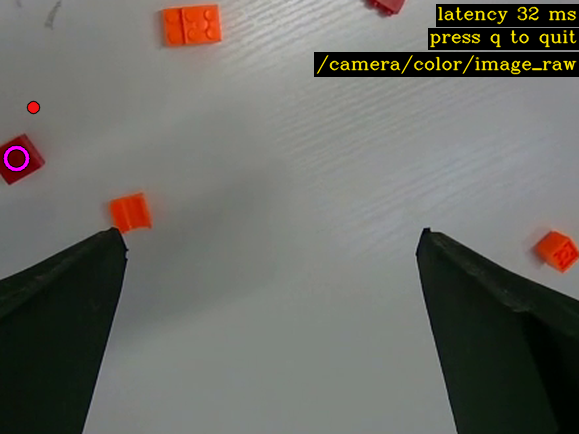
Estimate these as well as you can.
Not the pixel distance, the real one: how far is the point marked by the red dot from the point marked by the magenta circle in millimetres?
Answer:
~24 millimeters
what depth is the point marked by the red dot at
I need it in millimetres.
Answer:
~225 millimeters
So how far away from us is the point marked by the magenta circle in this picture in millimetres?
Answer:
~222 millimeters
